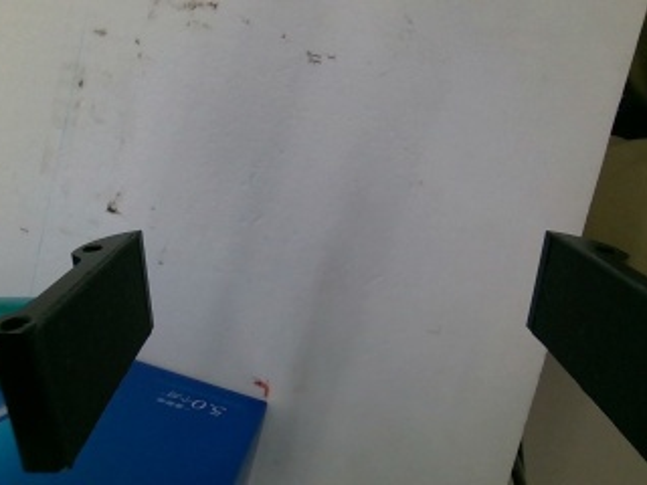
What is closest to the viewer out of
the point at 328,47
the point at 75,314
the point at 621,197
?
the point at 75,314

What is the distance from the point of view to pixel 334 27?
240 millimetres

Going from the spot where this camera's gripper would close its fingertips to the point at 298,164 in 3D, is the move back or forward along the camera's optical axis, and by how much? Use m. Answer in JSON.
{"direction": "forward", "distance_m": 0.131}

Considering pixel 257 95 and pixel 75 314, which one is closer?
pixel 75 314

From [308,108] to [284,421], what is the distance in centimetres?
17.8

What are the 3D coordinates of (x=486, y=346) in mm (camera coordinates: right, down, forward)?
(89, 57, 246)

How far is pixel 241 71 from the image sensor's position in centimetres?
24.3

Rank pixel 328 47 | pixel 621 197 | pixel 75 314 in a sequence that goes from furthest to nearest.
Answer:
pixel 621 197 → pixel 328 47 → pixel 75 314

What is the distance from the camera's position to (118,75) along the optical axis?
247 mm

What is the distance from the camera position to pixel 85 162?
0.250 metres

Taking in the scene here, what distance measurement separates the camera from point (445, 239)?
24.3 centimetres

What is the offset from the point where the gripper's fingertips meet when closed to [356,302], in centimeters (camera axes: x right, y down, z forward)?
(1.5, 2.6, 13.3)

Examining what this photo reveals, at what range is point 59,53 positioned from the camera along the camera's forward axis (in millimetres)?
248

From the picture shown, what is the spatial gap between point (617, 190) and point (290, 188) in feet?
0.898

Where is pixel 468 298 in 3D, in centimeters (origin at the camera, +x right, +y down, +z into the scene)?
(7.9, 3.0, 24.4)

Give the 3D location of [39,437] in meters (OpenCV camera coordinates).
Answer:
(-0.043, 0.030, 0.064)

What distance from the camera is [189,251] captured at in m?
0.249

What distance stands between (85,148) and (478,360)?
0.255 m

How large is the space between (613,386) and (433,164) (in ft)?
0.573

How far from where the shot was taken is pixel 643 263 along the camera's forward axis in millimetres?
347

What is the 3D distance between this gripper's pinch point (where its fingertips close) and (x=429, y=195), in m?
0.143

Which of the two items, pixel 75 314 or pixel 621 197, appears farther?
pixel 621 197

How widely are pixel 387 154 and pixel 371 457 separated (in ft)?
0.562

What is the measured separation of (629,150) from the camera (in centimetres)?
37.3

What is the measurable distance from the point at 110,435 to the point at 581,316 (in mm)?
184

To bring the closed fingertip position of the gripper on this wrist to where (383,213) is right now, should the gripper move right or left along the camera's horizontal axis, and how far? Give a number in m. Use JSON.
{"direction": "right", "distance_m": 0.029}
